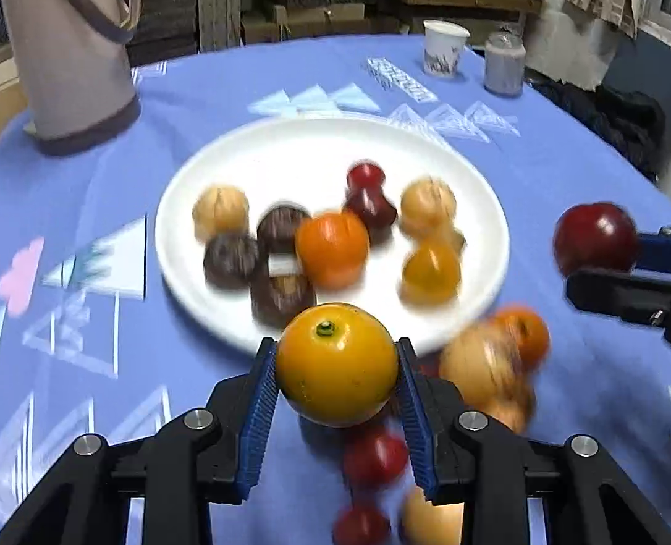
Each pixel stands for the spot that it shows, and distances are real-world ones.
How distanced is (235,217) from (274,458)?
161 millimetres

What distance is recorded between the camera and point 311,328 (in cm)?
10.3

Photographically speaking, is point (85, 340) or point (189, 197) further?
point (189, 197)

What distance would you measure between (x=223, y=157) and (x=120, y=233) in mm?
113

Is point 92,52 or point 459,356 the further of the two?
point 92,52

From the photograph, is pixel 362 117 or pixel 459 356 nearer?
pixel 459 356

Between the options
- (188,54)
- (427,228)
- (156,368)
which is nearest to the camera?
(156,368)

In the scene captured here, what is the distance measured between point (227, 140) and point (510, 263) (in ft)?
0.86

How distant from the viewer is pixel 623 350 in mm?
225

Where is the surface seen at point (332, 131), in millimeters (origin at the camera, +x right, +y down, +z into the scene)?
(-3, -135, 349)

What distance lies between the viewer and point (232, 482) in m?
0.07

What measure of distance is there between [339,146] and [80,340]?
280 mm

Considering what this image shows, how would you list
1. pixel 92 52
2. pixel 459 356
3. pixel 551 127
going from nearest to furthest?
pixel 459 356
pixel 92 52
pixel 551 127

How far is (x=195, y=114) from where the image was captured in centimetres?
42.5

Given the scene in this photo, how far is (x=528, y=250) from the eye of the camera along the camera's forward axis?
0.29 metres

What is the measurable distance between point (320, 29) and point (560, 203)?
1.26m

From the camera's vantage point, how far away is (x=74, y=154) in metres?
0.38

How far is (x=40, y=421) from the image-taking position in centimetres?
17.7

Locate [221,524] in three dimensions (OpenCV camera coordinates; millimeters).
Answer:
(-58, 130, 158)

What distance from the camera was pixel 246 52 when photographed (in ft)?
1.89

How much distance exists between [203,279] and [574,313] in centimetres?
27.2

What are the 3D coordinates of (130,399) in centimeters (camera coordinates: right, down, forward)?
(-12.4, 7.9, 19.8)

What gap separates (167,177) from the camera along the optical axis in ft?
1.12
